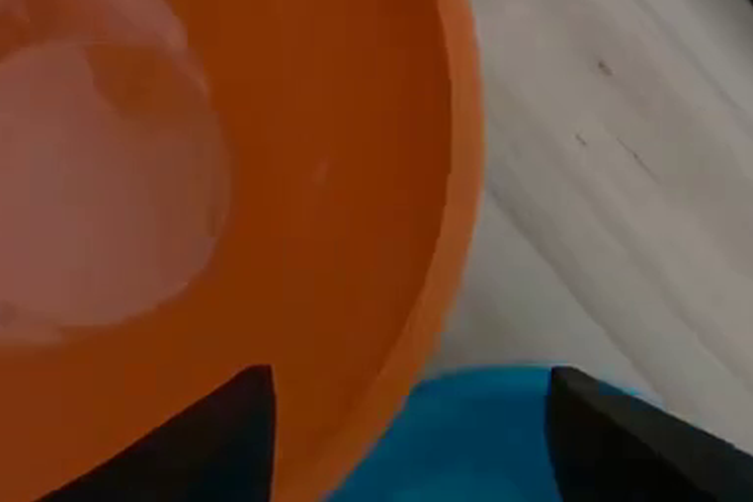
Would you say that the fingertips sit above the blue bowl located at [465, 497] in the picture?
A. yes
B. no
A
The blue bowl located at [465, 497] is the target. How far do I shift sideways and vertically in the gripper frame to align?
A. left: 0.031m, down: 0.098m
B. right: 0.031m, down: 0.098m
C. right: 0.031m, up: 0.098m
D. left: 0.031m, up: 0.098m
B
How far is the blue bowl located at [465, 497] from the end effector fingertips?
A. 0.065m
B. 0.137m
B
